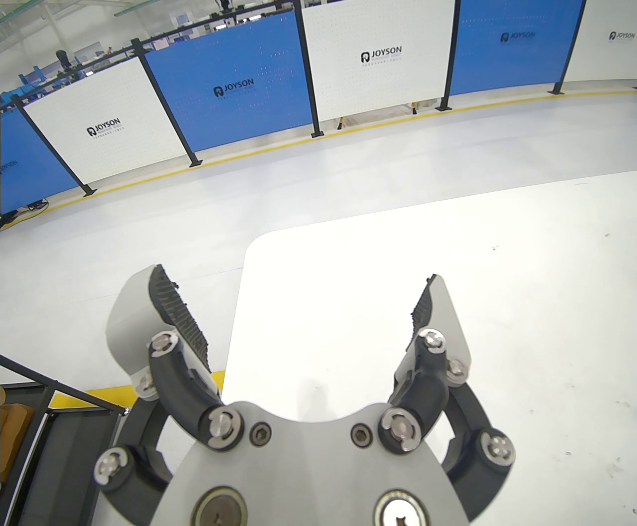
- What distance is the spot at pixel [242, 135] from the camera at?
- ~8.4 feet.
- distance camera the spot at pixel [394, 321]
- ~0.9 feet.
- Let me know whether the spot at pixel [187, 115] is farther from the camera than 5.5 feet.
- Yes.
